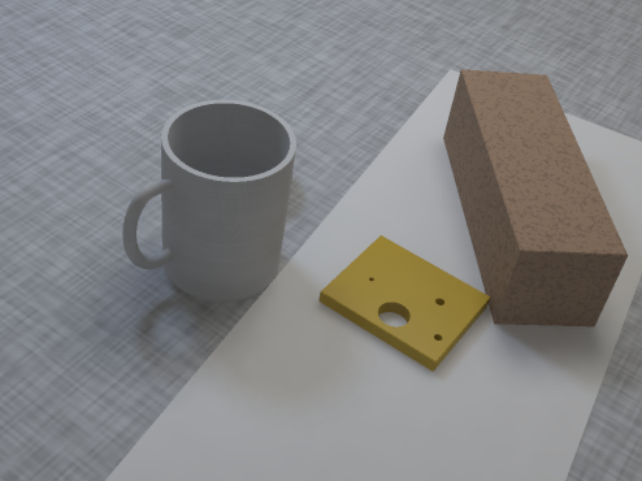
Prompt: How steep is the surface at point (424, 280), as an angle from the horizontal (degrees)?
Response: 0°

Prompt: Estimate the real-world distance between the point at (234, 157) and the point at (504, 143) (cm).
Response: 22.8 centimetres

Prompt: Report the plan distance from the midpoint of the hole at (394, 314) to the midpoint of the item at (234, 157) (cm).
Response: 14.8 centimetres

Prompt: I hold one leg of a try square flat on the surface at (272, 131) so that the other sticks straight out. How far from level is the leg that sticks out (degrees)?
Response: 0°

